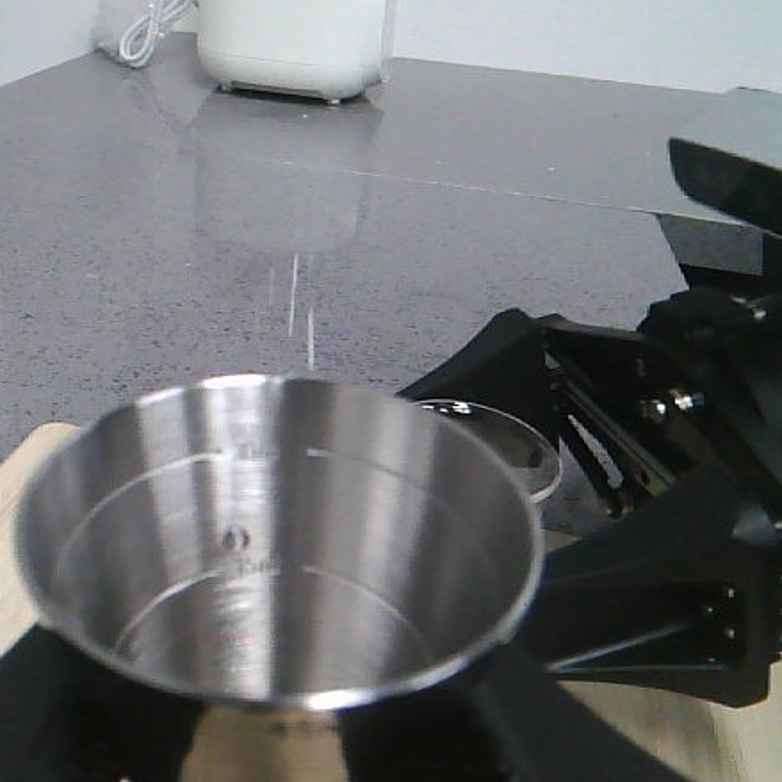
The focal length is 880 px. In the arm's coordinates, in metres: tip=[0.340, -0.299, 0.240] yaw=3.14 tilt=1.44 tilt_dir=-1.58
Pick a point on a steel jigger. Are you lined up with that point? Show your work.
Steel jigger: pixel (275, 544)
Going straight down, the gripper lands at: (263, 605)
Gap right in the image ≈ 0.001 m
Gap up in the image ≈ -0.006 m, ignoring height (the point only appears above the landing spot because of the viewpoint)
Image right, in the arm's axes = (cos(yaw), sin(yaw)) = (cos(3.14), sin(3.14)) = (-1.000, 0.002)
Image up, in the arm's axes = (-sin(yaw), cos(yaw)) = (-0.002, -1.000)
Move = gap right × image right + gap up × image up = 0.001 × (-1.000, 0.002) + (-0.006) × (-0.002, -1.000) = (-0.001, 0.006) m
Goal = tip + move = (0.340, -0.299) + (-0.001, 0.006) = (0.339, -0.293) m
Length of the move = √((-0.001)² + 0.006²) = 0.006 m
Lined up (within 0.02 m)? 0.006 < 0.02, so yes
